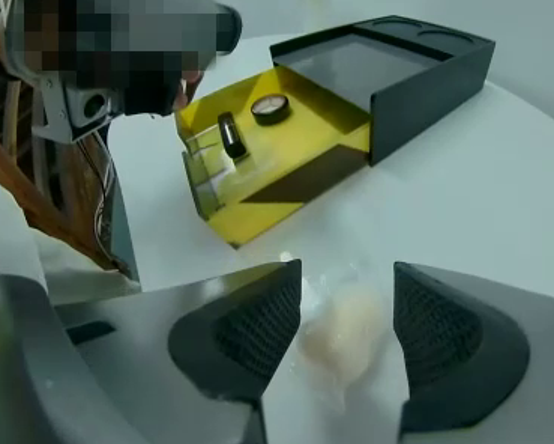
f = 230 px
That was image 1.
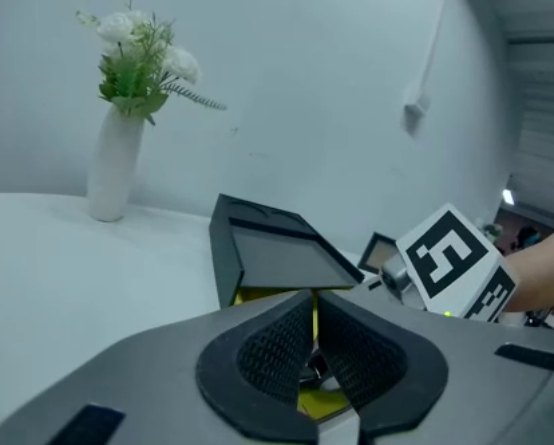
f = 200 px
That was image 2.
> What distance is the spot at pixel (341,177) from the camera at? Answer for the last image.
~58.3 cm
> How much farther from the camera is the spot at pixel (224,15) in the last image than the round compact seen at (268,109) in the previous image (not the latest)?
5.3 cm
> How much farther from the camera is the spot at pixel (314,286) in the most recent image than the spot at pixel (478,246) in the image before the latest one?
13.0 cm
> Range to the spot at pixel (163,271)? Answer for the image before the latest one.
~21.1 cm
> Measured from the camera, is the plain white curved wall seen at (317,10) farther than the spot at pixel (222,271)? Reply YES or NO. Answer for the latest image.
YES
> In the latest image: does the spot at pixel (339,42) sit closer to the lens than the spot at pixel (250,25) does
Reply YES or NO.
NO
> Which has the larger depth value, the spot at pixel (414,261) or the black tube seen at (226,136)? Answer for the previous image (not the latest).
the black tube seen at (226,136)
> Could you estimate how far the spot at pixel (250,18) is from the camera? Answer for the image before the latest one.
~110.5 cm
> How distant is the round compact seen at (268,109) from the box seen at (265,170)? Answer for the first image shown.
~8.7 cm
